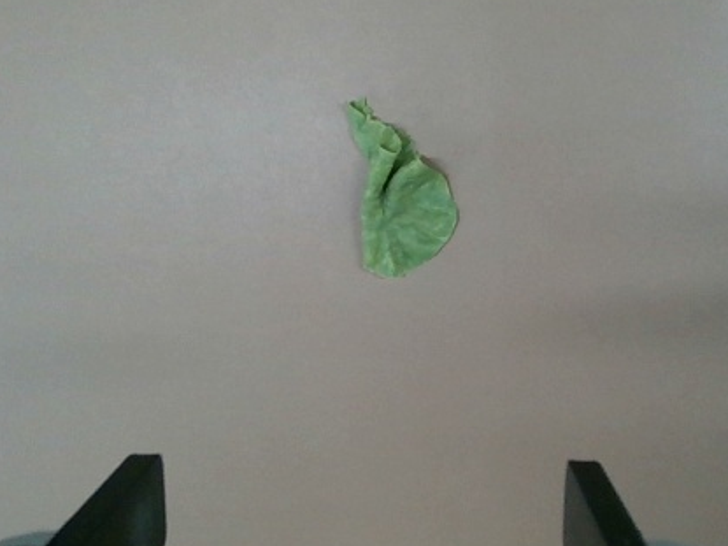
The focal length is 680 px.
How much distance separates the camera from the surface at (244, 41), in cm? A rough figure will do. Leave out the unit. 57
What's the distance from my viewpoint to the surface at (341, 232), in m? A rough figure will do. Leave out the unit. 0.58
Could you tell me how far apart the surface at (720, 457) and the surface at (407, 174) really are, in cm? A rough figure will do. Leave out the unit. 35
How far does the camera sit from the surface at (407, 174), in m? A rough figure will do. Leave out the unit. 0.55
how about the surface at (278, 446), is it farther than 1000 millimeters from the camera No.
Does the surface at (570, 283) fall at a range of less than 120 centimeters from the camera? Yes.
